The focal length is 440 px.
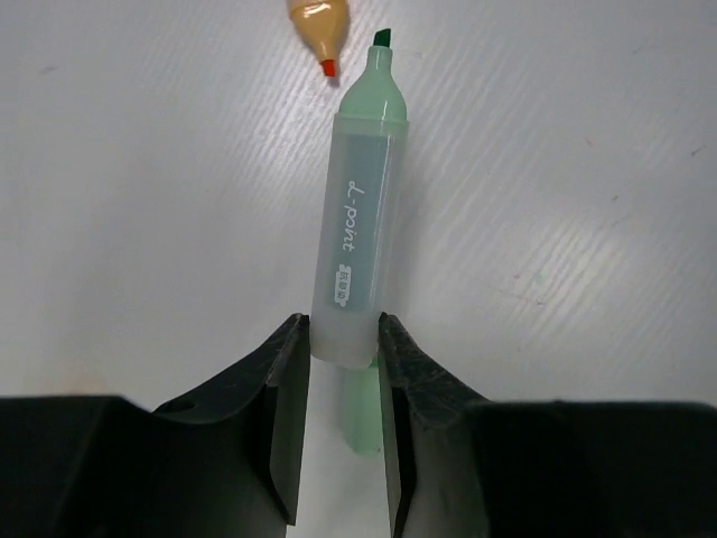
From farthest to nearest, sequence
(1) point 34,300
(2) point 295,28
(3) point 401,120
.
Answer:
(1) point 34,300 > (2) point 295,28 > (3) point 401,120

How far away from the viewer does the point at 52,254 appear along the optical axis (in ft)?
0.64

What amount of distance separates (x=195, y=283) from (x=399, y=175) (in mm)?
109

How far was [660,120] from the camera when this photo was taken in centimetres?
17.2

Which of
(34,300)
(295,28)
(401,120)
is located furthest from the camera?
(34,300)

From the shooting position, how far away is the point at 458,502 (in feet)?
0.14

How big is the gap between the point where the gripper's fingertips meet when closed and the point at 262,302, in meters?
0.06

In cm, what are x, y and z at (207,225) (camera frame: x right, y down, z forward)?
(-6.6, -2.1, 18.8)

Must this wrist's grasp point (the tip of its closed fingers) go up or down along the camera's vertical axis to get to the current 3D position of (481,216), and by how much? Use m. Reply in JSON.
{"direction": "up", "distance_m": 0.040}

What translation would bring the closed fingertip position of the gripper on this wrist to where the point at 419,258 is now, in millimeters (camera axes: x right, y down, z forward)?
(30, -23, 35)

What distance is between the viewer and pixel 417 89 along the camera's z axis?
0.18 metres

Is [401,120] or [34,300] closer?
[401,120]

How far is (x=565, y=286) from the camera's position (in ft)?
0.60

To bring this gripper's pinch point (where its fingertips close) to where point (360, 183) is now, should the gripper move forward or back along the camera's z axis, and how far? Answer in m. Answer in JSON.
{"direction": "back", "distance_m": 0.022}

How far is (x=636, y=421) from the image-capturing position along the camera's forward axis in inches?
1.29

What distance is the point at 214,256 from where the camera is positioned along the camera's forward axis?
0.19m

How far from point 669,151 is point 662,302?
61 mm

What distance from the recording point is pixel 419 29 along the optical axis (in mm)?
174

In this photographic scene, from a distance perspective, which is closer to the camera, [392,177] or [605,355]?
[392,177]

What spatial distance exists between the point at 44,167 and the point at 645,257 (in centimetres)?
25.9

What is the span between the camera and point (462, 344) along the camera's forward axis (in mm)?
187

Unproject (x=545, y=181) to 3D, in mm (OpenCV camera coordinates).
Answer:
(75, -38, 177)

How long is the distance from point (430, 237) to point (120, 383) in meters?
0.15

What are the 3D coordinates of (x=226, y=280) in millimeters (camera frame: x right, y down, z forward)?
(-59, 2, 191)

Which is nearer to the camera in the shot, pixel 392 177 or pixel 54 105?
pixel 392 177

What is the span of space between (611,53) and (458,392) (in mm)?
162
